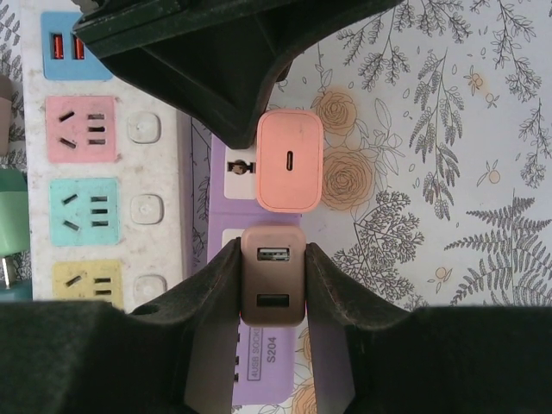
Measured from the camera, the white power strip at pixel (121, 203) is 7 inches away.
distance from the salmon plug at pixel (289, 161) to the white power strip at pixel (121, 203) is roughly 4 inches
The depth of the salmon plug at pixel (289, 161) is 5 inches.
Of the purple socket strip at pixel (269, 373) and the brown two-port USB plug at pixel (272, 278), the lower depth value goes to the brown two-port USB plug.
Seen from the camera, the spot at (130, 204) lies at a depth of 7 inches.
